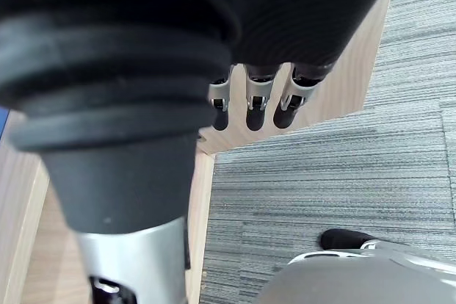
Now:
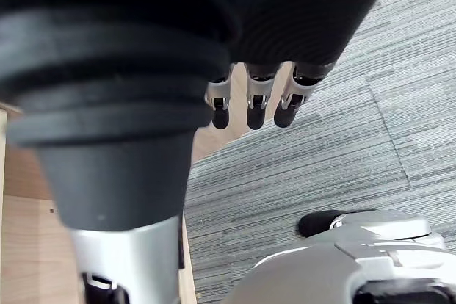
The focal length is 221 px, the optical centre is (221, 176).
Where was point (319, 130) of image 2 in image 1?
[371, 146]
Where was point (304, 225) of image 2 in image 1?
[327, 239]
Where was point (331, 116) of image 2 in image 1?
[389, 135]
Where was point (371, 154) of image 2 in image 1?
[422, 186]
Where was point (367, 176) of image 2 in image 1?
[410, 208]
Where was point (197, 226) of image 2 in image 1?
[219, 209]
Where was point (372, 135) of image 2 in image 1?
[429, 166]
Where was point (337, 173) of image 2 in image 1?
[378, 196]
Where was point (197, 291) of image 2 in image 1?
[203, 270]
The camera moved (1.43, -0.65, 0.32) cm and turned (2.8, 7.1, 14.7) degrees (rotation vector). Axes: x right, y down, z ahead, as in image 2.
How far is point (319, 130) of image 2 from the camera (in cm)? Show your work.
Match in image 1: (371, 146)
Lens distortion: small
Corrected for the turn = (371, 146) rotated by (-2.8, -7.1, -14.7) degrees = (323, 128)
Shift in x = 323 - 319 = 4 px, too small to triangulate
Depth by eye: about 60.4 cm
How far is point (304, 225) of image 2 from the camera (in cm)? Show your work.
Match in image 1: (327, 239)
Lens distortion: small
Corrected for the turn = (327, 239) rotated by (-2.8, -7.1, -14.7) degrees = (309, 222)
Shift in x = 309 - 304 = 5 px, too small to triangulate
Depth by eye: about 55.7 cm
